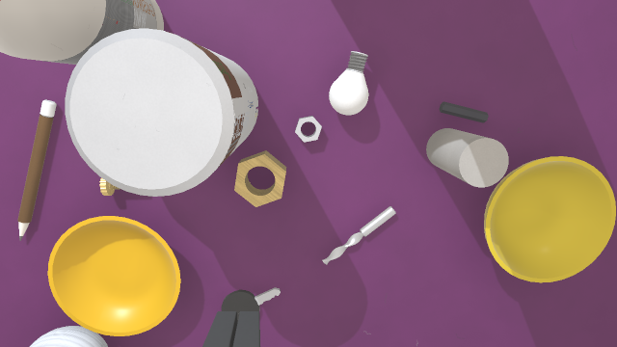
**Tell me which of pixel <435, 84> and the can seen at <157, 111> sits nearer to the lens.**
the can seen at <157, 111>

**Which one is more in the foreground, the nut seen at <250, 189> or the bottle seen at <68, 25>?**
the bottle

**which is nearer, the key seen at <247, 301> or the cylinder seen at <468, 156>**
the cylinder

**How far from the bulb seen at <350, 87> is the cylinder seen at <468, 156>? Roughly is fine.**
approx. 81 millimetres

**Along the viewing direction, how far away is the bulb seen at <350, 87>? Roughly is fine.**
approx. 253 millimetres

